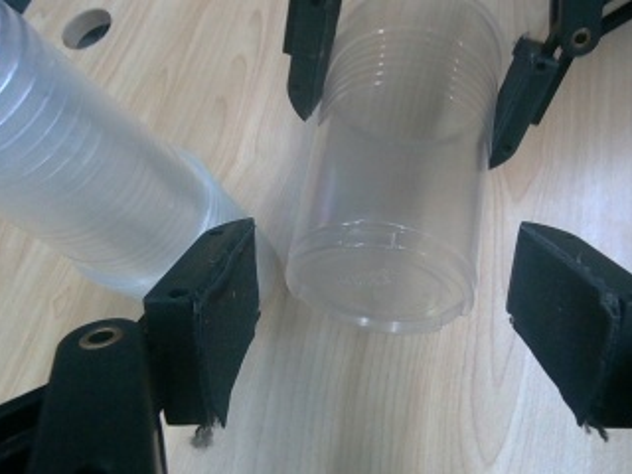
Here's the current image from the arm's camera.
Q1. What is the depth value of pixel [137, 334] in meters? Round it.
A1. 0.07

Q2. Which object lies further away from the lens, pixel [50, 330] or pixel [601, 423]?
A2. pixel [50, 330]

Q3. does the camera sit more than 0.1 metres from pixel [287, 380]
A3. Yes.

Q4. Which is nearer to the camera, would you say: pixel [599, 168] or pixel [22, 380]?
A4. pixel [599, 168]

